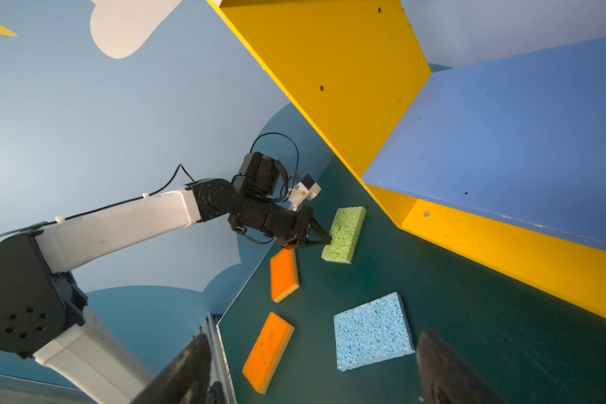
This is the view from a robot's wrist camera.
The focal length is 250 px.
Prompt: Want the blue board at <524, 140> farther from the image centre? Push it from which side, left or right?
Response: left

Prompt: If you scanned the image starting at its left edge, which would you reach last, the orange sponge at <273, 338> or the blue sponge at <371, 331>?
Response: the blue sponge

